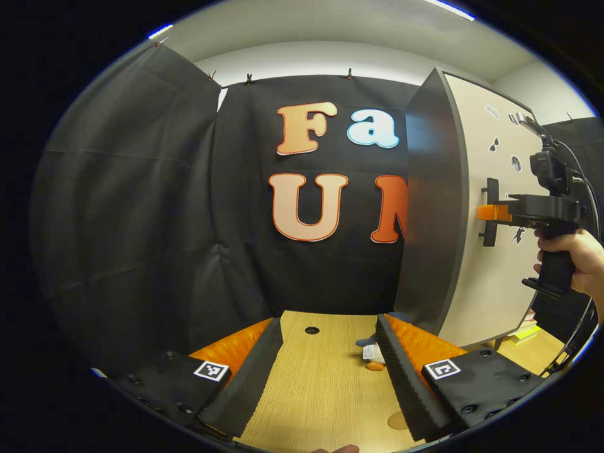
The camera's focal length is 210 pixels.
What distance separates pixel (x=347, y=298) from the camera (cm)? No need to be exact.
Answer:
Looks like 85 centimeters.
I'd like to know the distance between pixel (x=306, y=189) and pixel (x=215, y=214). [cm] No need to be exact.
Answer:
Roughly 41 centimeters in a straight line.
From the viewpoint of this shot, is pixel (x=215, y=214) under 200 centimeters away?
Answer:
yes
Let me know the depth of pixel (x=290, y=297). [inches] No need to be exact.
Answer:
The depth is 36 inches.
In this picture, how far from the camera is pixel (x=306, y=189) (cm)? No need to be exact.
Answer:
The camera is 83 centimeters from pixel (x=306, y=189).
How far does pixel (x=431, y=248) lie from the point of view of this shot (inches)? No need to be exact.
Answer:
17 inches.
